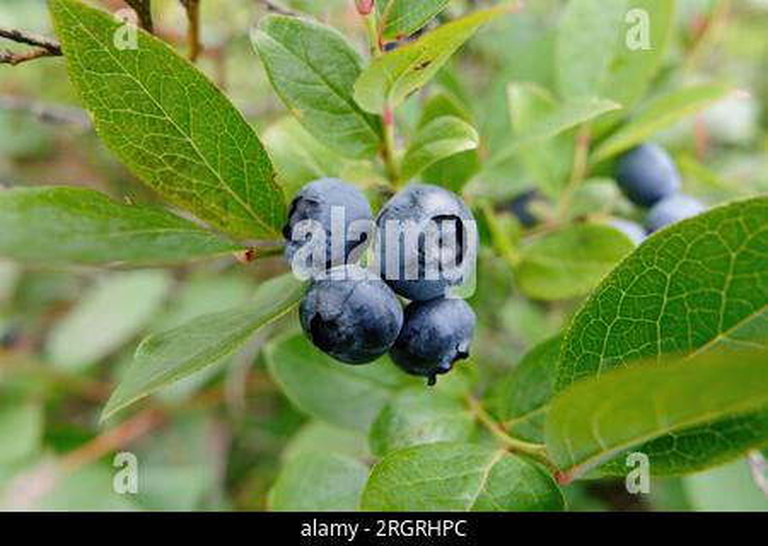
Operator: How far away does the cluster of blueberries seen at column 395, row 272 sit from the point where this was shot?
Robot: about 13.9 cm
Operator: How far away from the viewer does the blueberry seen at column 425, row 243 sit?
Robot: about 13.8 cm
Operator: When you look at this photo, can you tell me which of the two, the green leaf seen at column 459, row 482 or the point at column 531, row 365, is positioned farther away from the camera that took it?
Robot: the point at column 531, row 365
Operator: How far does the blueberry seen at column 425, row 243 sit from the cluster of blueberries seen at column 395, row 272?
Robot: about 0.5 cm
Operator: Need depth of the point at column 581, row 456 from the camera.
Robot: about 13.5 cm
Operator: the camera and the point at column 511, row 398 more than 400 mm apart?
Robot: no
